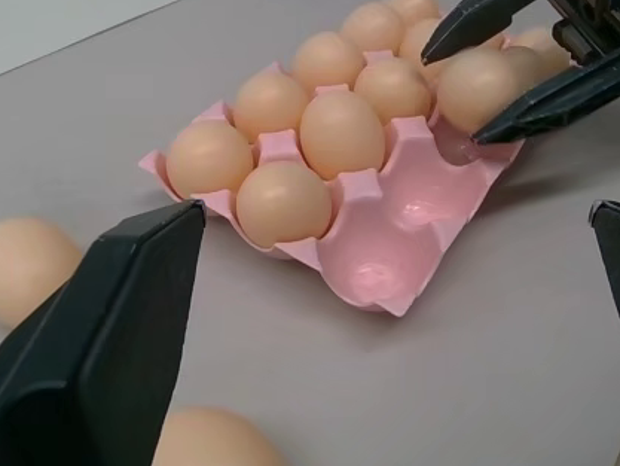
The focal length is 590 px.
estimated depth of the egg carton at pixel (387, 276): 23.1 cm
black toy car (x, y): not visible
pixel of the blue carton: not found
